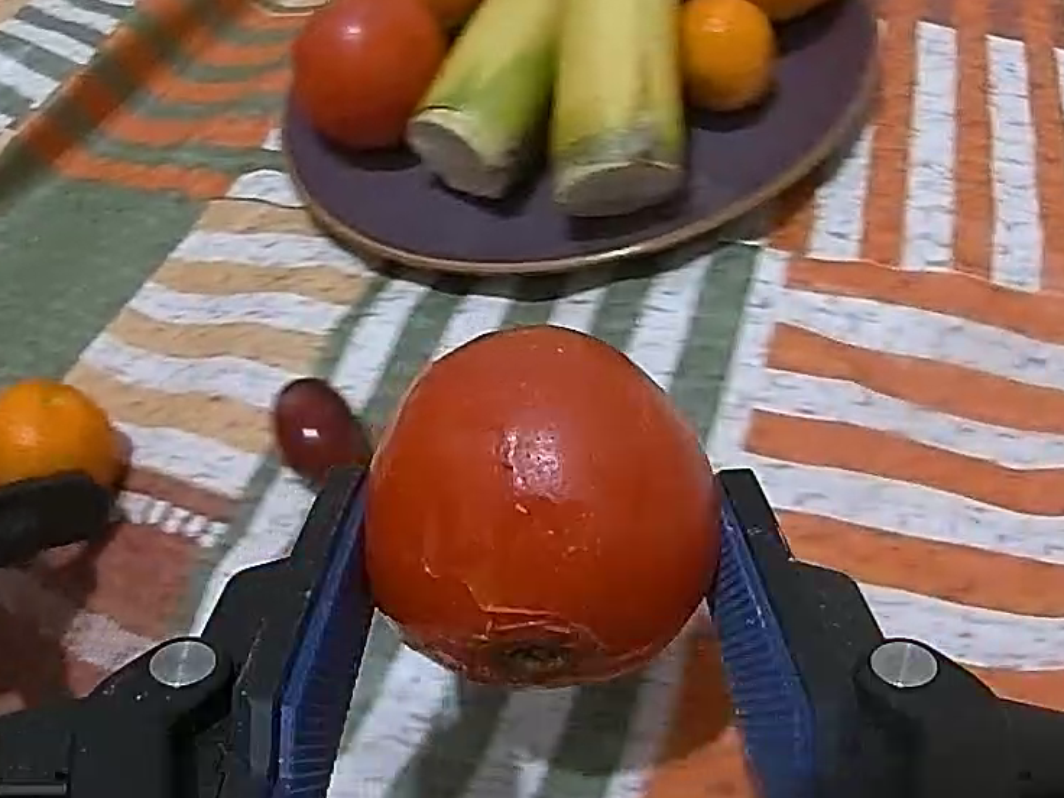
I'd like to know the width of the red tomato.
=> The true width of the red tomato is 42 mm.
